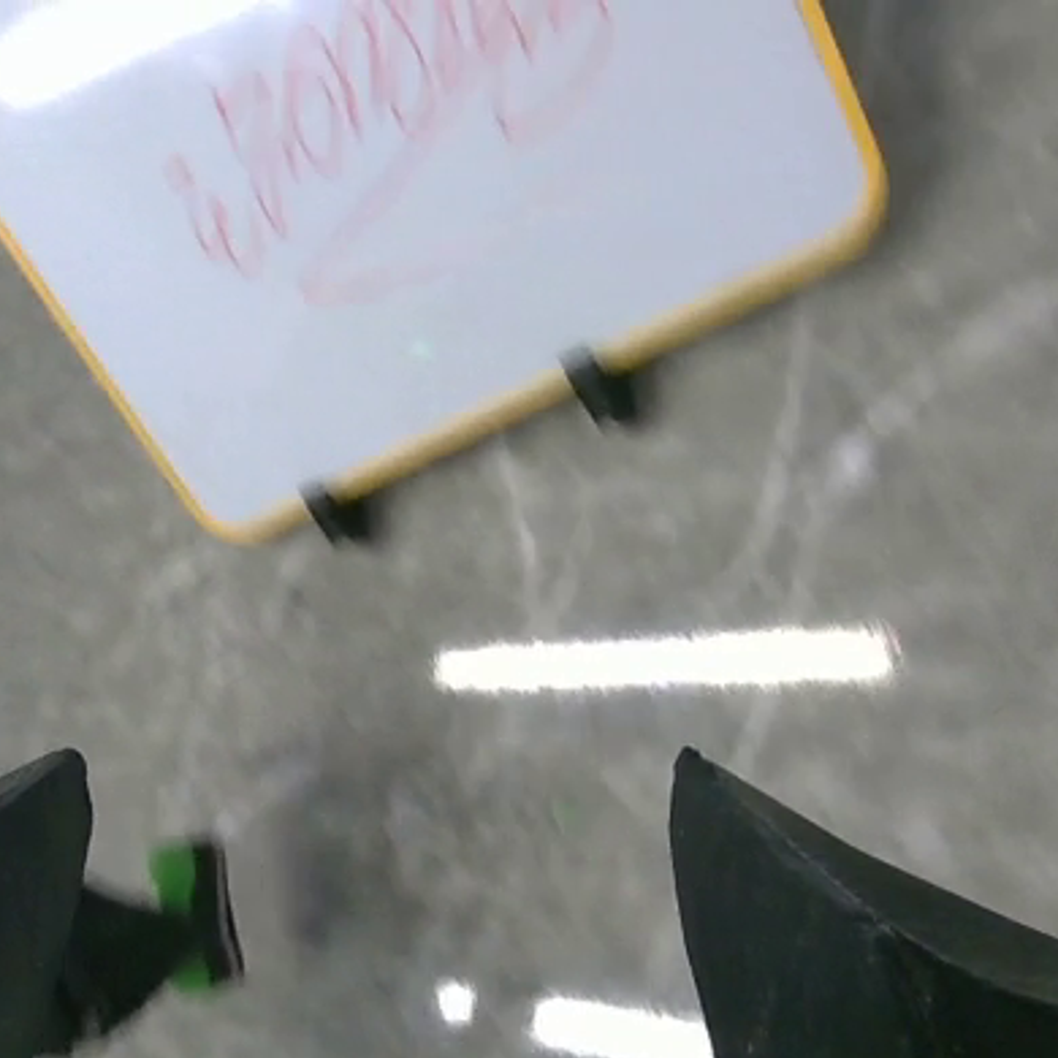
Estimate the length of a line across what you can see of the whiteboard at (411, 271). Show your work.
True size ≈ 35.9 cm
Edges: (23, 271), (828, 271)
Size in pixels = 828 - 23 = 805 px
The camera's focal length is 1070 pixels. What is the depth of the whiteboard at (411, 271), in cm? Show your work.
Depth = focal length × true size / size in pixels = 1070 × 35.9 / 805 = 47.7 cm
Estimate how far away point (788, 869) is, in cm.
9.9
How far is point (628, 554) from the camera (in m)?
0.449
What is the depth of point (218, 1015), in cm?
57.1
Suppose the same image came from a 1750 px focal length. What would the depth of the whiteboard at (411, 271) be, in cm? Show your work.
Depth = focal length × true size / size in pixels = 1750 × 35.9 / 805 = 78.0 cm
